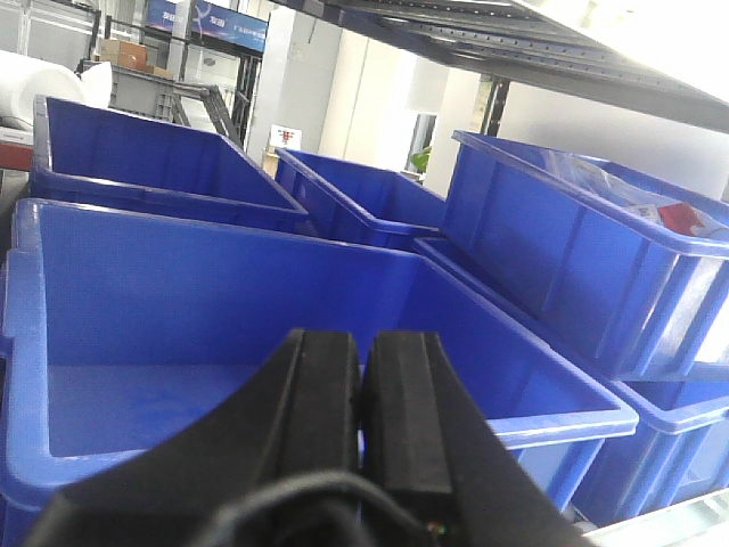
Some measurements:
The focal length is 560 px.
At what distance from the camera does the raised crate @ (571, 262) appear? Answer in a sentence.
The raised crate @ (571, 262) sits 68.9 cm from the camera.
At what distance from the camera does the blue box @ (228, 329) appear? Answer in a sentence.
The blue box @ (228, 329) sits 64.8 cm from the camera.
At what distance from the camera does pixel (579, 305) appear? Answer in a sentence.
Pixel (579, 305) sits 67.6 cm from the camera.
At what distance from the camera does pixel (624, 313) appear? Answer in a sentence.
Pixel (624, 313) sits 62.3 cm from the camera.
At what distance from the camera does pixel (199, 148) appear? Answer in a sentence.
Pixel (199, 148) sits 110.7 cm from the camera.
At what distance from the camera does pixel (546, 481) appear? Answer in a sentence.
Pixel (546, 481) sits 46.8 cm from the camera.
